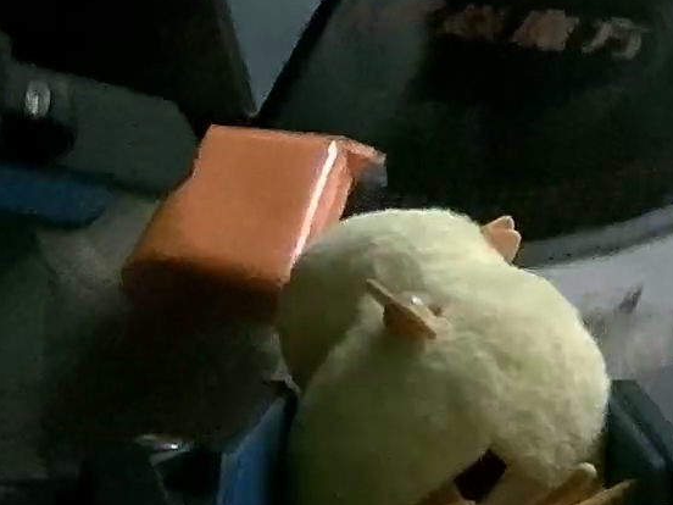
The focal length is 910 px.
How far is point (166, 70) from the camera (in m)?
0.278
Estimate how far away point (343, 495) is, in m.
0.114
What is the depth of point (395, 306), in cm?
11.9
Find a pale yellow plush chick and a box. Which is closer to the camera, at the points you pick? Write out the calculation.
Pale yellow plush chick: at (504, 371), depth ≈ 11.5 cm
Box: at (199, 7), depth ≈ 25.9 cm
Comparison: 11.5 < 25.9
Closer: pale yellow plush chick
